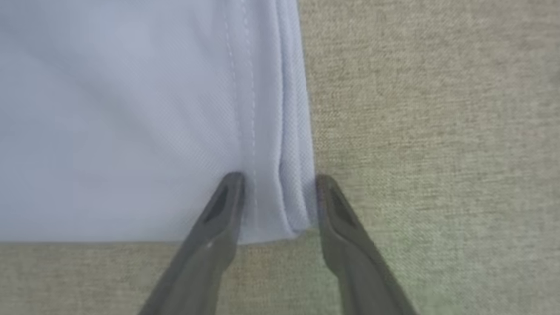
more remote of the spot at pixel (x=513, y=126) and the spot at pixel (x=360, y=264) = spot at pixel (x=513, y=126)
the spot at pixel (x=300, y=5) z-depth (cm) = 10
the spot at pixel (x=367, y=58) camera range (cm) = 10
